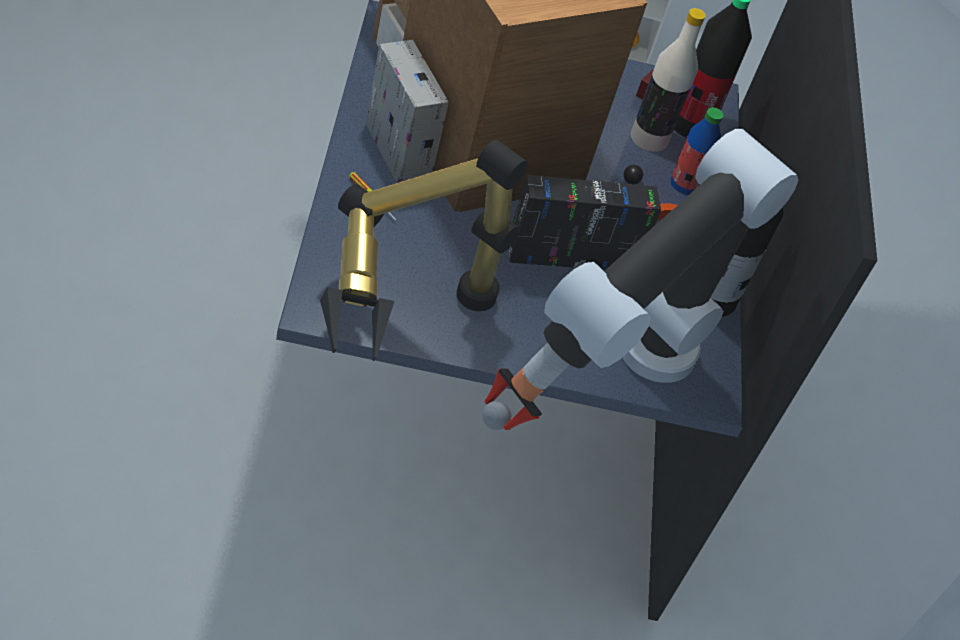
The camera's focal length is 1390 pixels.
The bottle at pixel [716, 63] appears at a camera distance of 2.57 m.
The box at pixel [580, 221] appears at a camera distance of 2.34 m.
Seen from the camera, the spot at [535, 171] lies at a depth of 2.47 m.
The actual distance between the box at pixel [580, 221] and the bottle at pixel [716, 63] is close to 0.47 m.
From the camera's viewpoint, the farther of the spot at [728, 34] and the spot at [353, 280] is the spot at [728, 34].
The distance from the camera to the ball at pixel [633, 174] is 2.57 m.
